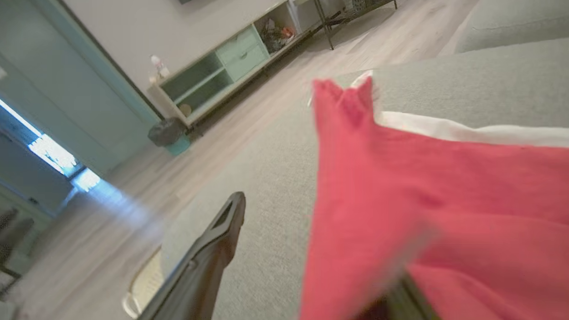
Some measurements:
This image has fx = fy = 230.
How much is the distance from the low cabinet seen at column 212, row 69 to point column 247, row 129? 82 centimetres
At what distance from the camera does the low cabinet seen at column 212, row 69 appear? 196 centimetres
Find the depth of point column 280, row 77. 200 centimetres
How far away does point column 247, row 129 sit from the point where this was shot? 152 centimetres
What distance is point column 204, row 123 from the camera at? 216 centimetres
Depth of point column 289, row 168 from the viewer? 28 centimetres
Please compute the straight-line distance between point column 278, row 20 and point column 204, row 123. 125 centimetres
